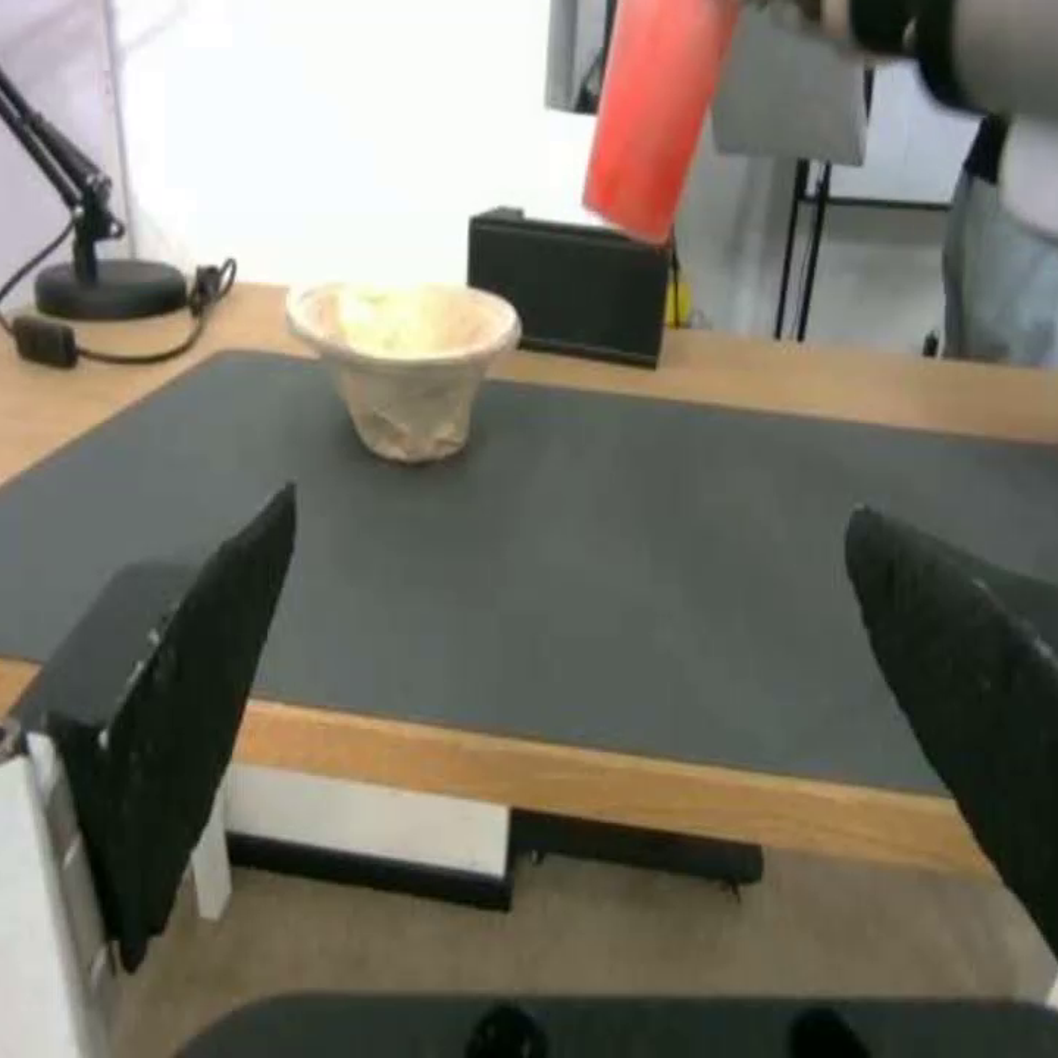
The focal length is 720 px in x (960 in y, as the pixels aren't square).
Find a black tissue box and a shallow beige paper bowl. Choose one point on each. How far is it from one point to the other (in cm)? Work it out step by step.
Black tissue box: at (585, 288), depth ≈ 69.6 cm
Shallow beige paper bowl: at (394, 376), depth ≈ 41.4 cm
Gap across the image ≈ 17.6 cm
Depth gap = 69.6 - 41.4 = 28.2 cm
Straight-line distance = √(gap across the image² + depth gap²) = √(17.6² + 28.2²) = 33.2 cm
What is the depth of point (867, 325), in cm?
296.9
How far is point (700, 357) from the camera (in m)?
0.752
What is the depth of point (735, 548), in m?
0.418
